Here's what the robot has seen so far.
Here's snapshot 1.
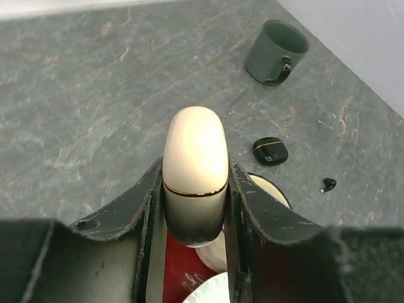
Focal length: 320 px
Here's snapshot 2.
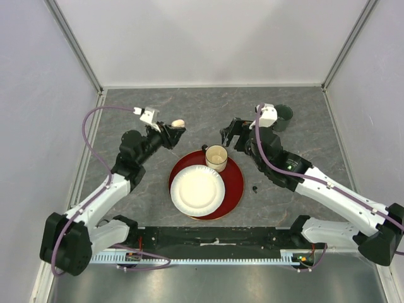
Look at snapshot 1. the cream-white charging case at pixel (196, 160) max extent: 2.0 in
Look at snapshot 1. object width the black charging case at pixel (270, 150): 2.1 in
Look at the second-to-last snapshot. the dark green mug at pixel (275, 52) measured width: 3.3 in
